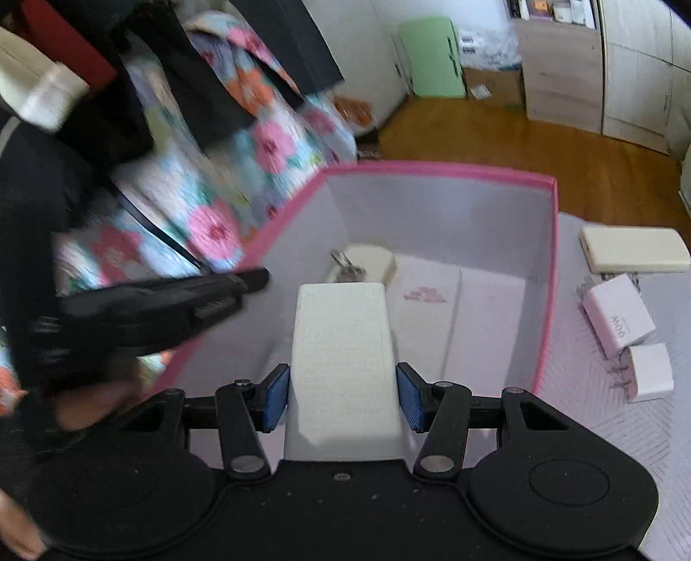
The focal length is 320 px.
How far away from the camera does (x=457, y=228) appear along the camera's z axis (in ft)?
0.851

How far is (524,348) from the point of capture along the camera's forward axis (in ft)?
0.715

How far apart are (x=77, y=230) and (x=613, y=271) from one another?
0.881m

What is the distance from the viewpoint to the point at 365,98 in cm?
162.4

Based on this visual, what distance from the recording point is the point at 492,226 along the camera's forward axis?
0.778 feet

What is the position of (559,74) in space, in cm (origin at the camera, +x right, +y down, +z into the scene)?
(111.8, -116.0, 104.1)

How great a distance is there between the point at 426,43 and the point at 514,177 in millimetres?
2164

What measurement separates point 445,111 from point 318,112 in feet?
4.032

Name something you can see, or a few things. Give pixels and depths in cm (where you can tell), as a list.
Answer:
- cream remote (632, 250)
- striped bed cover (605, 431)
- white remote (343, 358): 13.3 cm
- open pink box (546, 276)

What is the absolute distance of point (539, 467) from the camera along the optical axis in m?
0.050

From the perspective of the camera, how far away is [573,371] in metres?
0.192

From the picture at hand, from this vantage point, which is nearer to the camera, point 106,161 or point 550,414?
point 550,414

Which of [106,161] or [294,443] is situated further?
[106,161]

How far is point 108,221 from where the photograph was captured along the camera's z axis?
58.5cm

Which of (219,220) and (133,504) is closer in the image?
(133,504)

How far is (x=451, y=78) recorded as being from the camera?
66.97 inches

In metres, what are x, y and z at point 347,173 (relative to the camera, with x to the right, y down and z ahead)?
(0.007, -0.113, 0.269)

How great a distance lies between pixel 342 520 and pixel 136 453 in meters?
0.045
